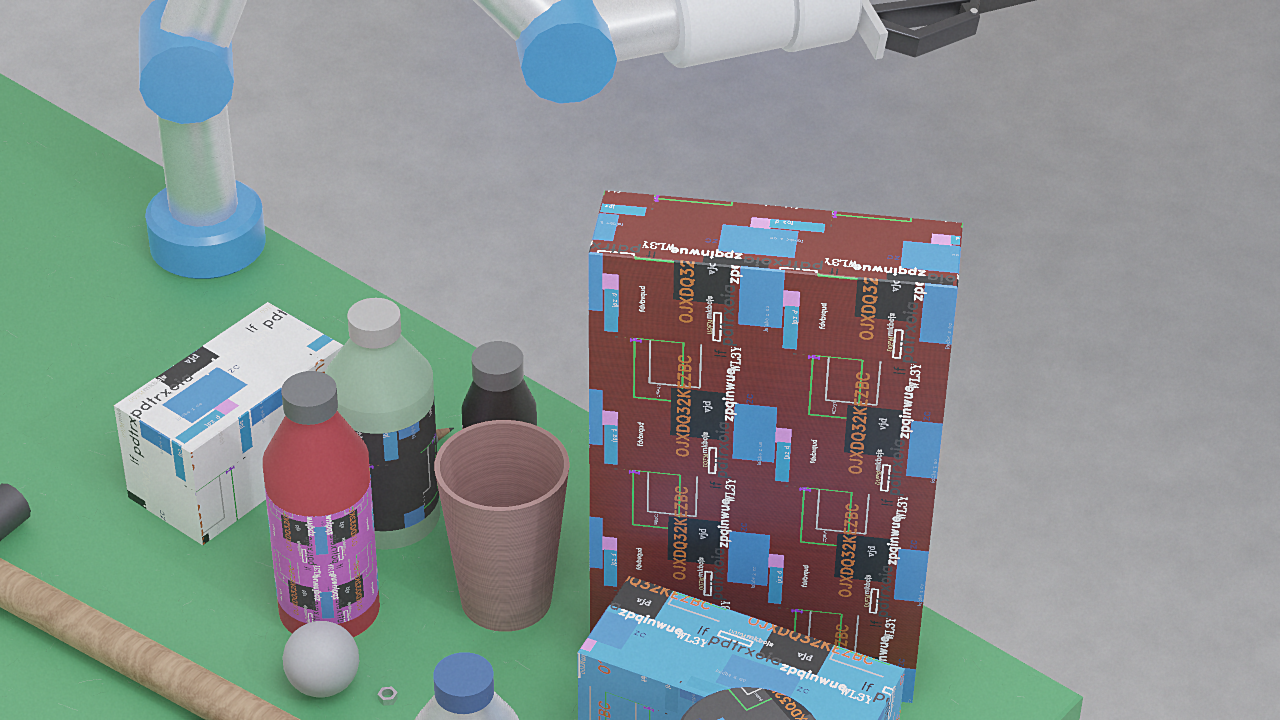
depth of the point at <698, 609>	1.43 m.
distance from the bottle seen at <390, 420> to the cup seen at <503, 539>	0.10 m.
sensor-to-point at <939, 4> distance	1.71 m.
